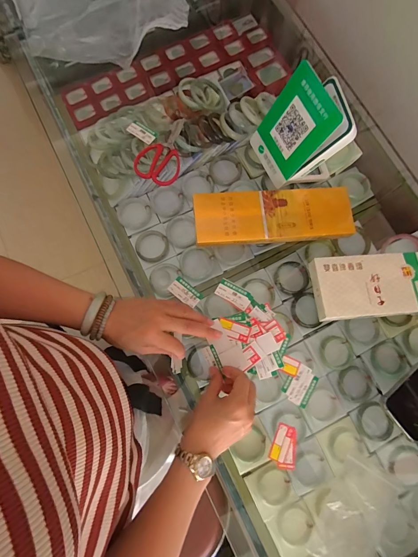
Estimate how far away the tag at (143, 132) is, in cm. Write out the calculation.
Edges: (129, 124), (154, 140)
Real size: about 5.6 cm
Size in pixels = sqrt((154 - 129)^2 + (140 - 124)^2) = 30 px
Focal length: about 290 px
Depth = focal length * real size / size in pixels = 290 * 5.6 / 30 = 54.1 cm
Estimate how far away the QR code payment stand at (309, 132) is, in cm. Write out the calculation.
Edges: (339, 82), (273, 183)
Real size: about 20.0 cm
Size in pixels = sqrt((339 - 273)^2 + (183 - 82)^2) = 121 px
Depth = focal length * real size / size in pixels = 290 * 20.0 / 121 = 47.9 cm
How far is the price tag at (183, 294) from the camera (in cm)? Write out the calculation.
Edges: (172, 281), (198, 304)
Real size: about 5.7 cm
Size in pixels = sqrt((198 - 172)^2 + (304 - 281)^2) = 35 px
Depth = focal length * real size / size in pixels = 290 * 5.7 / 35 = 47.2 cm
